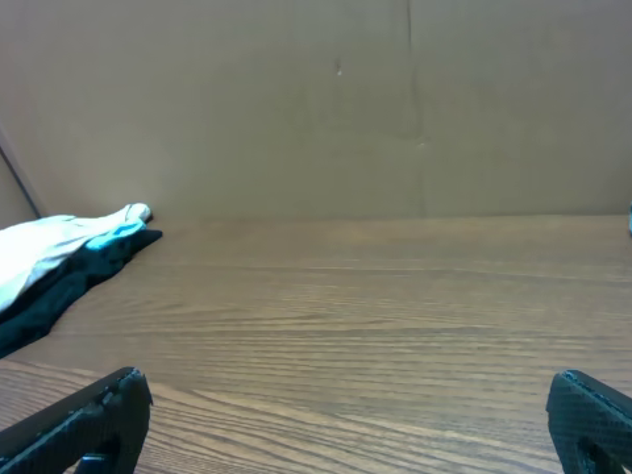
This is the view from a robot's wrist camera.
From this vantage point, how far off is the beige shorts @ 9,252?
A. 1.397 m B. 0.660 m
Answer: B
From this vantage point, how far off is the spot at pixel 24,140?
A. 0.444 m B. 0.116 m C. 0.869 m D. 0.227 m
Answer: C
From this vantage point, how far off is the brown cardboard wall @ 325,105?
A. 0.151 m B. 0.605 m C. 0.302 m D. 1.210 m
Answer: B
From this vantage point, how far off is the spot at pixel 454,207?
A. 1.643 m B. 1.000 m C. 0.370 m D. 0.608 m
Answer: D
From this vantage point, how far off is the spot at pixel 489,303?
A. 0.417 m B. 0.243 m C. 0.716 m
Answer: A
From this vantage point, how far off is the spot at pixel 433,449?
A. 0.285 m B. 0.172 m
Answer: A
